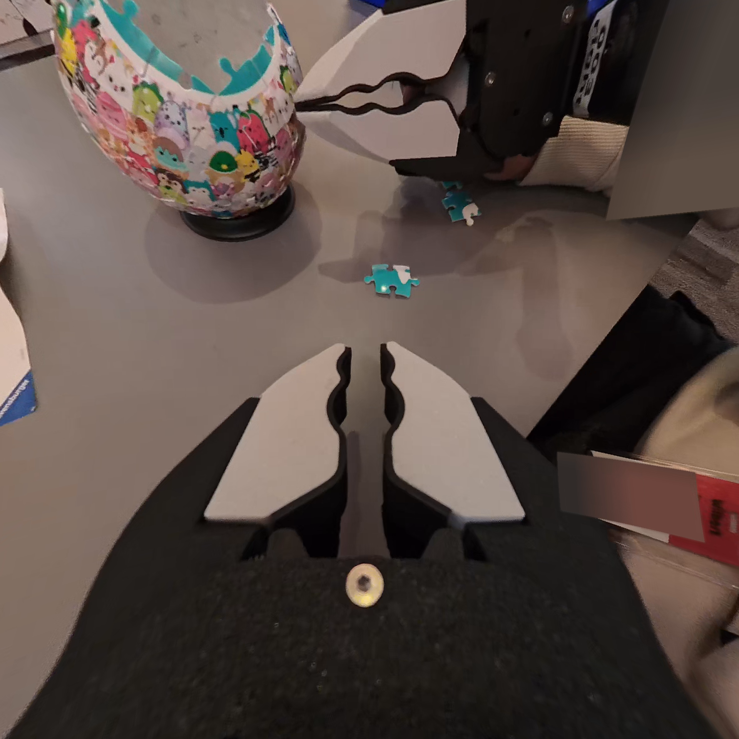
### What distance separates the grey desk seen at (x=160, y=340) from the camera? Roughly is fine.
around 0.20 m

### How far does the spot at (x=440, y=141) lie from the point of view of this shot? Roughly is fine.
around 0.18 m

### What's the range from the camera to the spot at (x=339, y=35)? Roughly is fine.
around 0.37 m

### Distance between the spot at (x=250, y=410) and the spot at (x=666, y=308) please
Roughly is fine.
around 0.40 m

